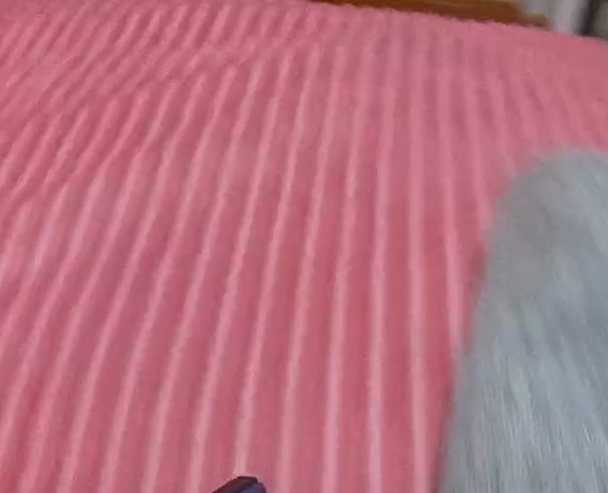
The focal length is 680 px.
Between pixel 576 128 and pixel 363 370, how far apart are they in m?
0.193

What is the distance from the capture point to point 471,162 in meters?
0.311

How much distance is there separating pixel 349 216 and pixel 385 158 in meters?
0.045

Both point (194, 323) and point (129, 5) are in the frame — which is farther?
point (129, 5)

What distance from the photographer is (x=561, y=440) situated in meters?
0.159

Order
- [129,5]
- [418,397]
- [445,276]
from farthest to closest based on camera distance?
[129,5] → [445,276] → [418,397]

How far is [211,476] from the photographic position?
20.1 cm

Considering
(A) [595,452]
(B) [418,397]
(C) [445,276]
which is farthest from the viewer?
(C) [445,276]

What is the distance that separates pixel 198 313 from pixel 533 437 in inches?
5.25

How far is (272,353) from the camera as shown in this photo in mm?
236

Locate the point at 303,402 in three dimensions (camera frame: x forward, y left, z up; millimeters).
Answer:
(221, 1, -51)

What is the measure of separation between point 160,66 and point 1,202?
12.9 cm

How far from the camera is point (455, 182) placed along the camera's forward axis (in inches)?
11.87

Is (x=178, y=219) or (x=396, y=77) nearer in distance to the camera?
(x=178, y=219)

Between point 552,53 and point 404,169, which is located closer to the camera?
point 404,169

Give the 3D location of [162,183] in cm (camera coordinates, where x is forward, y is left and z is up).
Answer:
(30.5, 6.5, 2.9)

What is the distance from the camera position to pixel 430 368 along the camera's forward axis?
0.228 metres

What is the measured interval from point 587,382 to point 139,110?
0.265 m

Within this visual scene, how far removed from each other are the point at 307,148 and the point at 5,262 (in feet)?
0.482

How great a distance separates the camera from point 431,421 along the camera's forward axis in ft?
0.694

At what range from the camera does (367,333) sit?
241mm

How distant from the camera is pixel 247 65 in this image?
0.382 meters

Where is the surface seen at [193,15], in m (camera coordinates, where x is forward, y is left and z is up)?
(0.436, 0.079, 0.153)
